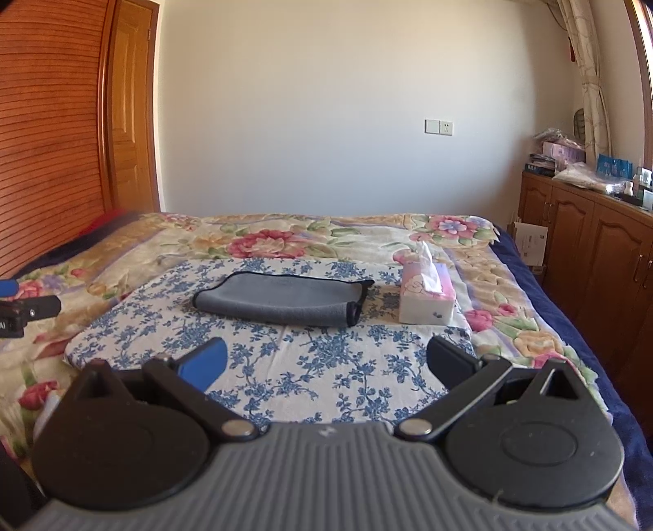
Say how far the spot at pixel 485,164 is from the spot at pixel 83,267. (in centimetres) Leave out the unit.
204.6
Can you estimate how far the spot at pixel 501,342 is from the spot at pixel 249,127, in centimetres? Leave out the unit.
184.3
Depth reading at the spot at pixel 485,164, in centimetres? Leave out the unit.
162.0
